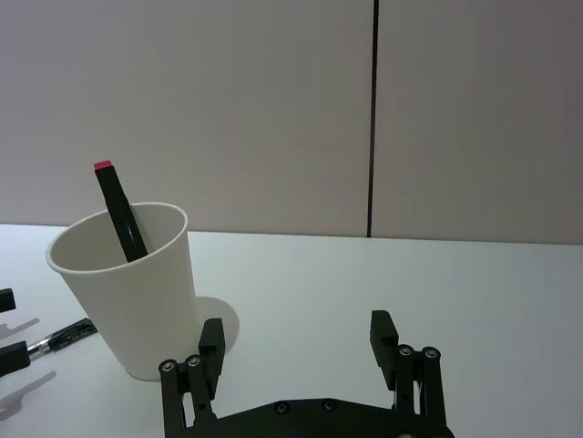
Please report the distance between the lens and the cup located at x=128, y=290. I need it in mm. 226
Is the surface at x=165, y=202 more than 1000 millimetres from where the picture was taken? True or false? False.
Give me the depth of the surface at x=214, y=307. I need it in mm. 354
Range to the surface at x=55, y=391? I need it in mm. 284
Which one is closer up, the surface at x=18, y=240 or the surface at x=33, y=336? surface at x=33, y=336
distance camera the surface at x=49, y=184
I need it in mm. 468
